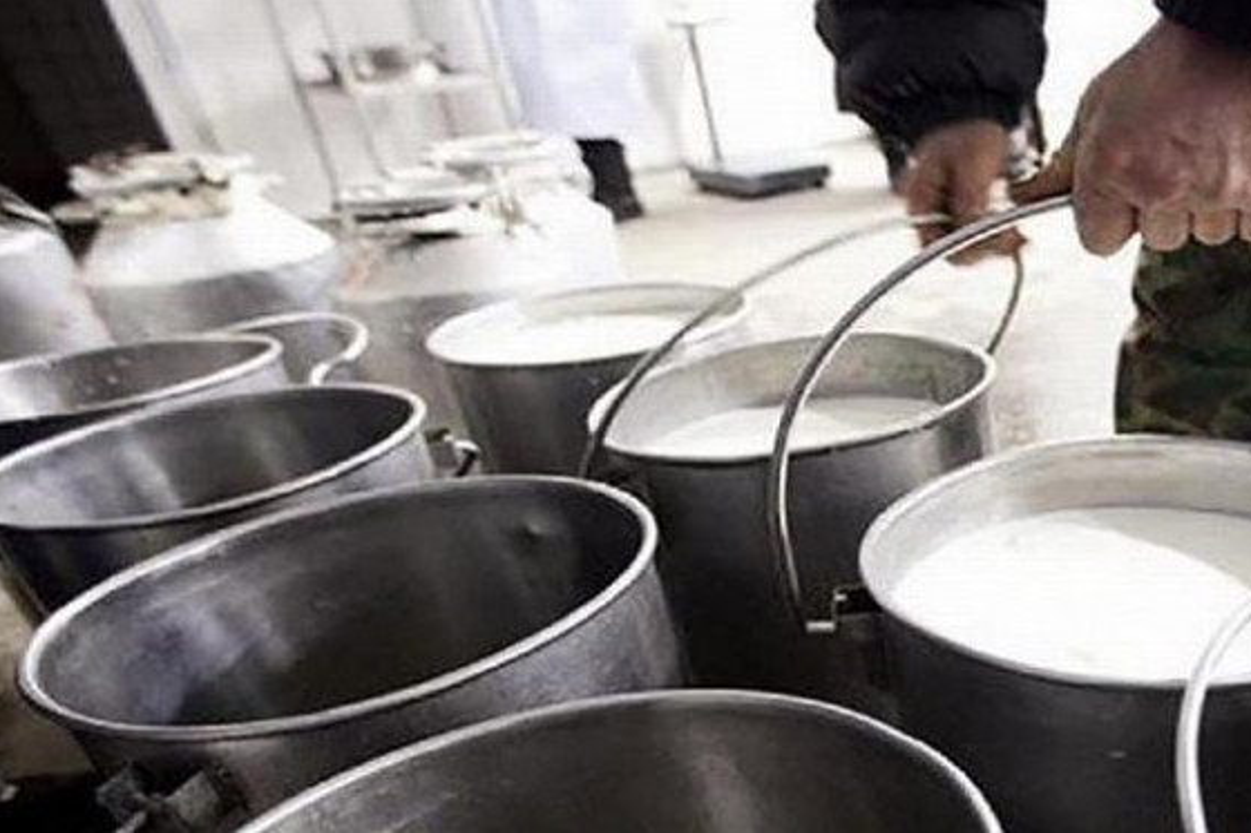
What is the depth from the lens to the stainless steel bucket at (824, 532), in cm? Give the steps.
Edges: (604, 449), (991, 449)
True size across the line of sight: about 23.4 cm
Size in pixels = 991 - 604 = 387 px
Focal length: about 1120 px
Distance from the camera = focal length * true size / size in pixels = 1120 * 23.4 / 387 = 67.7 cm
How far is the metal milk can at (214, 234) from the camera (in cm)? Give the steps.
Edges: (80, 258), (339, 258)
True size across the line of sight: about 31.8 cm
Size in pixels = 339 - 80 = 259 px
Distance from the camera = focal length * true size / size in pixels = 1120 * 31.8 / 259 = 137.5 cm
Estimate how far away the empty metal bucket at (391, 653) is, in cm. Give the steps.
Edges: (54, 724), (659, 528)
True size across the line of sight: about 34.6 cm
Size in pixels = sqrt((659 - 54)^2 + (724 - 528)^2) = 636 px
Distance from the camera = focal length * true size / size in pixels = 1120 * 34.6 / 636 = 60.9 cm
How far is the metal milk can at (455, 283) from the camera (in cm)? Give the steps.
Edges: (344, 276), (622, 275)
True size across the line of sight: about 30.6 cm
Size in pixels = sqrt((622 - 344)^2 + (276 - 275)^2) = 278 px
Distance from the camera = focal length * true size / size in pixels = 1120 * 30.6 / 278 = 123.3 cm
